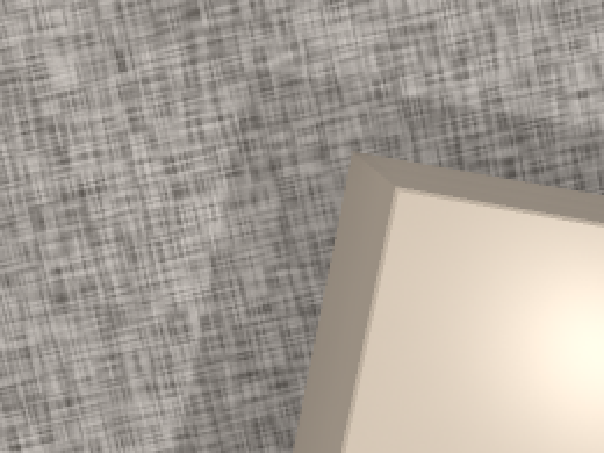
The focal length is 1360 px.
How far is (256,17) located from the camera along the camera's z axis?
0.354 m

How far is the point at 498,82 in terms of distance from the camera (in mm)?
364

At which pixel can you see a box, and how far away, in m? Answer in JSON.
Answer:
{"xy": [549, 444], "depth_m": 0.311}

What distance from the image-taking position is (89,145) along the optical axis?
35.5 centimetres

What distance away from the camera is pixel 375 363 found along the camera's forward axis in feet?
0.996
